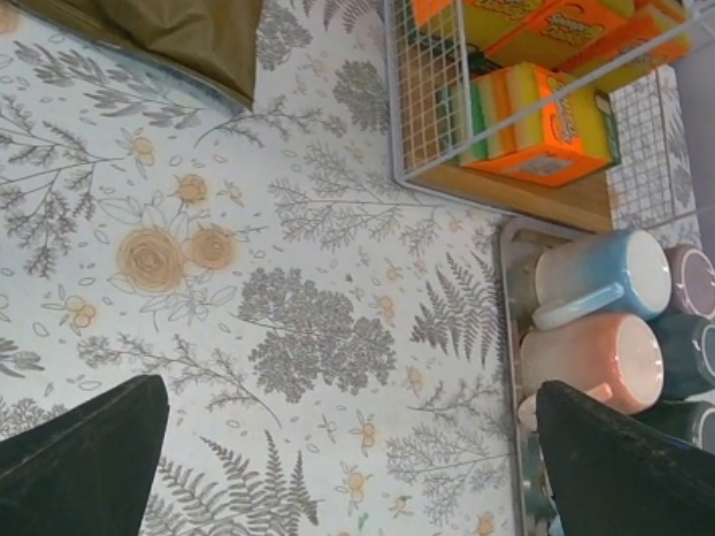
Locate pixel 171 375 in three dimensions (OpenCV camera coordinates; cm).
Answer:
(-10.8, 6.3, 36.5)

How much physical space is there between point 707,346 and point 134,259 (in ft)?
1.52

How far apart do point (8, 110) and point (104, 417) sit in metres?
0.29

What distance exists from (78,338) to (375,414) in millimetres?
207

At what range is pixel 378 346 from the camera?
0.46 meters

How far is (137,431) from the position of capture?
13.0 centimetres

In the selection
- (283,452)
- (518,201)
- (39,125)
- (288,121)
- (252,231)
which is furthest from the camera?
(518,201)

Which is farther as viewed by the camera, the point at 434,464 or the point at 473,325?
the point at 473,325

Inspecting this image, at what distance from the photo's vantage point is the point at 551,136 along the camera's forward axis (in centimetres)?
51.4

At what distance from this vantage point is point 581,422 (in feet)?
0.39

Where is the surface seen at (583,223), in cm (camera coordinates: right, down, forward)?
(22.8, -4.4, 64.2)

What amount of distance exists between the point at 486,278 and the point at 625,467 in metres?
0.46

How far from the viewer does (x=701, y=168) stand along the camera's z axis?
875mm

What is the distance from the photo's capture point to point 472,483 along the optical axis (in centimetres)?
48.8

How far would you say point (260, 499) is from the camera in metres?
0.38

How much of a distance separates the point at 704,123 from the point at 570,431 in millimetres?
900

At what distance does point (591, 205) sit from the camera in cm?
65.6

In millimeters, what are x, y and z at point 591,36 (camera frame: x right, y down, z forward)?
(199, -196, 552)

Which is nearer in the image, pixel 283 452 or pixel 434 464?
pixel 283 452

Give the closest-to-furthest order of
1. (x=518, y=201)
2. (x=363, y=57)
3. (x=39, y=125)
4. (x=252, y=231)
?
(x=39, y=125), (x=252, y=231), (x=363, y=57), (x=518, y=201)

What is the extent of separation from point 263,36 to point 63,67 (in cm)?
14.8

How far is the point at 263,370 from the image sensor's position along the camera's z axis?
1.319 ft

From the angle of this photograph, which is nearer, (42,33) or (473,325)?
(42,33)
